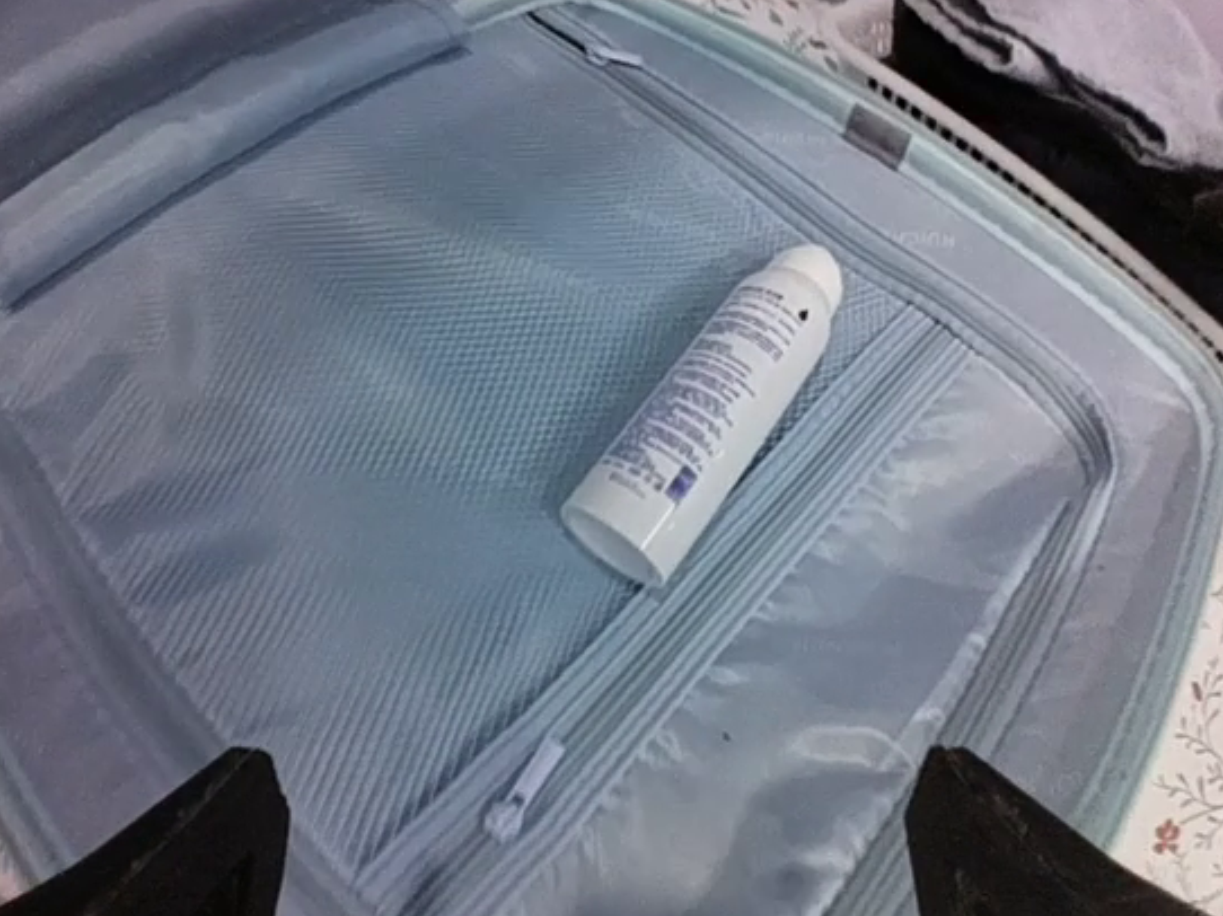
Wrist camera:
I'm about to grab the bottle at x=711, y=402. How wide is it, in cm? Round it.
around 4 cm
